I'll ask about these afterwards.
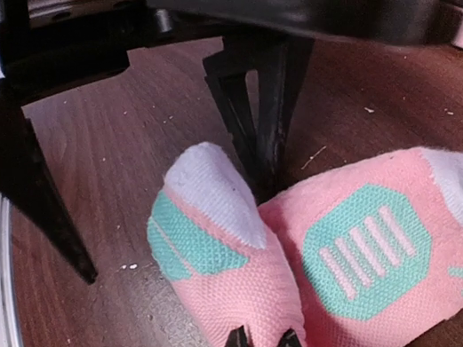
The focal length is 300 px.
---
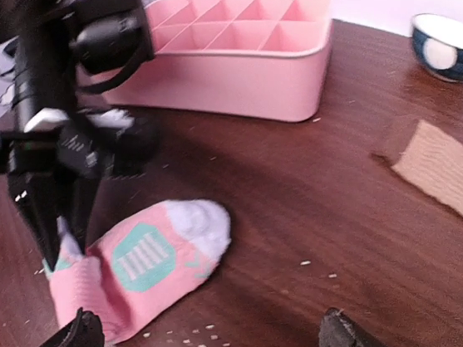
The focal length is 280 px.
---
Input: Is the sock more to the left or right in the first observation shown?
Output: right
